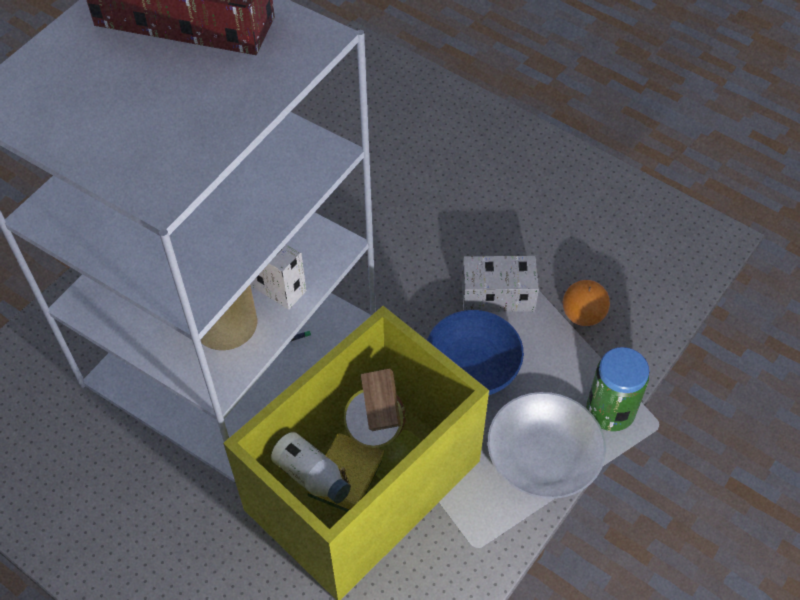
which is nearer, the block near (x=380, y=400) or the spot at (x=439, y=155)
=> block near (x=380, y=400)
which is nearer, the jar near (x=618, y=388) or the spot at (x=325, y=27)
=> spot at (x=325, y=27)
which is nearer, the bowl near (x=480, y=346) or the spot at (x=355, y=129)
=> bowl near (x=480, y=346)
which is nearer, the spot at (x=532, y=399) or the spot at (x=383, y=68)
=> spot at (x=532, y=399)
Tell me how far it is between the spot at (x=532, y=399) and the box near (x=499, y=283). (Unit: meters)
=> 0.20
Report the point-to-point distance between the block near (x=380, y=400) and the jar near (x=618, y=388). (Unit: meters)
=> 0.35
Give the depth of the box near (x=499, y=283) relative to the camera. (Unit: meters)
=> 1.74
